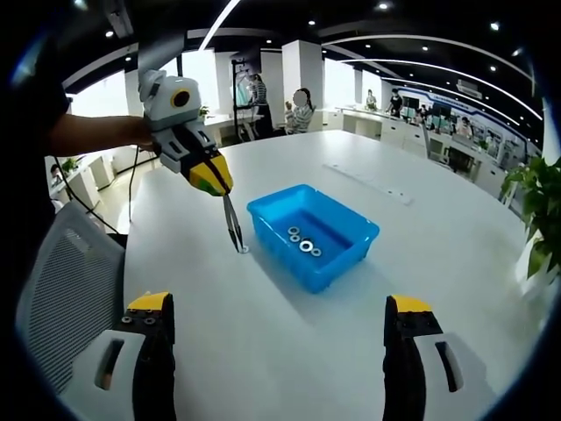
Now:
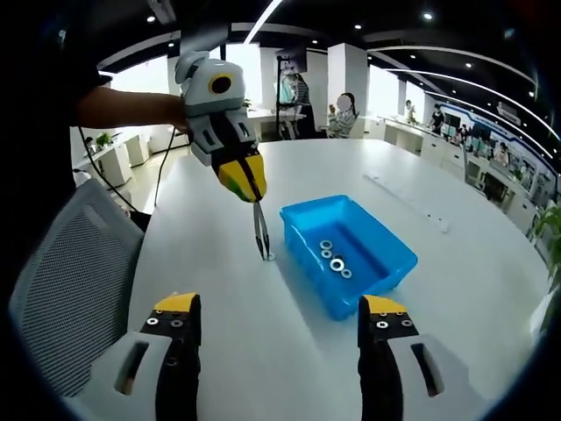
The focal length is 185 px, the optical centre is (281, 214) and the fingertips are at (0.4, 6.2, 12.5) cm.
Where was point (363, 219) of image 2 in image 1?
[324, 203]
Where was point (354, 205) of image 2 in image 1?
[315, 192]
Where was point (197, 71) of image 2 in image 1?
[159, 89]
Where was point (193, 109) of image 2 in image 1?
[158, 123]
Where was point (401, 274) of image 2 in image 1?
[365, 245]
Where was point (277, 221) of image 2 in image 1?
[245, 216]
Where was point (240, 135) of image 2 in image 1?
[202, 141]
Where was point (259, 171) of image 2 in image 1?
[224, 169]
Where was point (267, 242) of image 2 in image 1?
[239, 234]
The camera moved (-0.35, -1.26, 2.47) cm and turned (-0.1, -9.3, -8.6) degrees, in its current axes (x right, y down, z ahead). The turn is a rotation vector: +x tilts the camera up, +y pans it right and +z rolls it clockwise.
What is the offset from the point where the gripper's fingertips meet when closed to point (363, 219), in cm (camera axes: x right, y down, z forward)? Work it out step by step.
Same point in image 1: (324, 203)
Lens distortion: small
Corrected for the turn = (324, 203) rotated by (0.1, 9.3, 8.6) degrees = (358, 211)
Shift in y = 211 - 219 = -8 px, too small to triangulate
Depth by eye ≈ 26.3 cm
Right of the camera ≈ 12.5 cm
Down from the camera ≈ 0.8 cm
Offset = (right, down, depth) - fingertips = (12.5, 0.8, 26.3) - (0.4, 6.2, 12.5) = (12.1, -5.4, 13.8) cm
Between the fingers? no
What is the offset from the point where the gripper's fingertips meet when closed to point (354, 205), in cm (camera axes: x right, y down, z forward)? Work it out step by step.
Same point in image 1: (315, 192)
Lens distortion: small
Corrected for the turn = (315, 192) rotated by (0.1, 9.3, 8.6) degrees = (350, 199)
Shift in y = 199 - 205 = -6 px, too small to triangulate
Depth by eye ≈ 27.9 cm
Right of the camera ≈ 11.6 cm
Down from the camera ≈ -1.4 cm
Offset = (right, down, depth) - fingertips = (11.6, -1.4, 27.9) - (0.4, 6.2, 12.5) = (11.2, -7.6, 15.4) cm
Between the fingers? no
